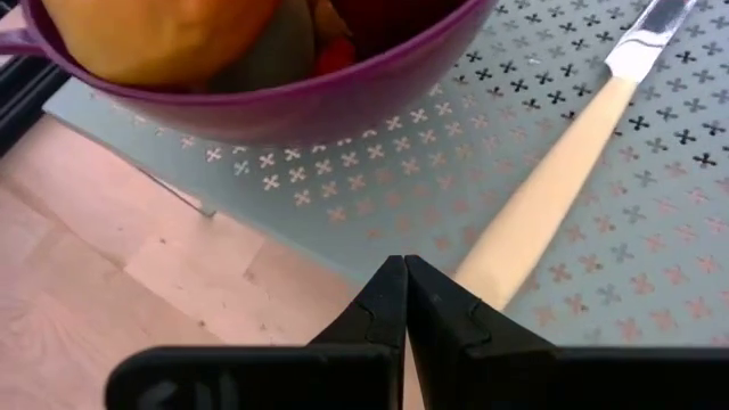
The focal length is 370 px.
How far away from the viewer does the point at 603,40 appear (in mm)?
163

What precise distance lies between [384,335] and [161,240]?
12.60 inches

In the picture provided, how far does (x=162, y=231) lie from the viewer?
0.326m

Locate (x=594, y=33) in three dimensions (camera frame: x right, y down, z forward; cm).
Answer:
(10.3, -7.8, 16.6)

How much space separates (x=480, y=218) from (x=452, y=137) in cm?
3.7

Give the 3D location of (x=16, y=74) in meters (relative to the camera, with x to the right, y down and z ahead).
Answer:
(-0.388, -0.146, 0.405)

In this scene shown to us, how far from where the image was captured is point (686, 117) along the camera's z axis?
143 mm

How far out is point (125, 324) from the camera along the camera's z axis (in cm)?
29.5

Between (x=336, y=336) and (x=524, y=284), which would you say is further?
(x=524, y=284)

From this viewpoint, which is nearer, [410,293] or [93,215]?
[410,293]

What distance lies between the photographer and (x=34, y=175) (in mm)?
367

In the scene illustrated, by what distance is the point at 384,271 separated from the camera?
92mm

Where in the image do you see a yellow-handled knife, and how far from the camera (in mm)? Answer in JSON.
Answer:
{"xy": [535, 216], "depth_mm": 129}

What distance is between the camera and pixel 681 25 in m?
0.161

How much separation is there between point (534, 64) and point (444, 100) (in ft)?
0.144

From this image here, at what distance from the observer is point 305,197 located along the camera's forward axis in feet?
0.499

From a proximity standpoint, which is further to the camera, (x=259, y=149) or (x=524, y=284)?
(x=259, y=149)

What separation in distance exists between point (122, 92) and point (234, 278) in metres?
0.239
